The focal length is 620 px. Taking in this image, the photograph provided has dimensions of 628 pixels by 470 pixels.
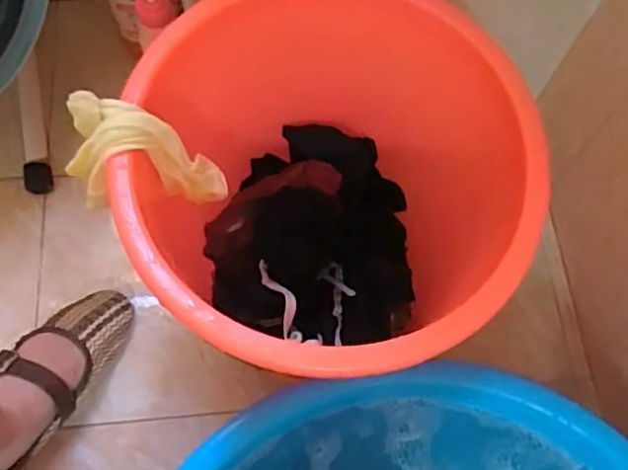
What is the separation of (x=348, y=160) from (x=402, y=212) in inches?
4.09

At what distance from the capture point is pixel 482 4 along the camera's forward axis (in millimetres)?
605

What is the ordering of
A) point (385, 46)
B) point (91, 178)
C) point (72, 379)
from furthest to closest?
point (72, 379)
point (385, 46)
point (91, 178)

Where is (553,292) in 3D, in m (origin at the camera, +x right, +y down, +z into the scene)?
(0.290, 0.070, 0.749)

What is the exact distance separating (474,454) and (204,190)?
322mm

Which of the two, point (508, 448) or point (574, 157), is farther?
point (574, 157)

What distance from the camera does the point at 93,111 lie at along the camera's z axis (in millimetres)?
444

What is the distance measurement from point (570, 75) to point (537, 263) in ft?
0.754

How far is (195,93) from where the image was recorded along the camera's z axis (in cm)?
54.4

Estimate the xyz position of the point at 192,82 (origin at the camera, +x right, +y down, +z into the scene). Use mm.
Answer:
(-104, -130, 528)

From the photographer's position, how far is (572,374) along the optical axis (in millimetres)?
695

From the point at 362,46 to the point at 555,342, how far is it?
1.300ft

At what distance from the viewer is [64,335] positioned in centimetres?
65.1

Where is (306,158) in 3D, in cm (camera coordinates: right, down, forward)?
(-0.8, -8.1, 65.6)

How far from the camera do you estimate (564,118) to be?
71.8 cm

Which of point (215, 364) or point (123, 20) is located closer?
point (215, 364)

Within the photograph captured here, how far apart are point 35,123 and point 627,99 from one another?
2.216ft

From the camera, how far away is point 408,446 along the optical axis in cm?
52.7

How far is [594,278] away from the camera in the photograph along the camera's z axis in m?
0.683

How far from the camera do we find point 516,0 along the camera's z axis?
0.607 m

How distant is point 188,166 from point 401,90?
0.241m

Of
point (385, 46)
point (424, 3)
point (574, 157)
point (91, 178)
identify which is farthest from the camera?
point (574, 157)

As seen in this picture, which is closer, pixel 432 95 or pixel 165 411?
pixel 432 95
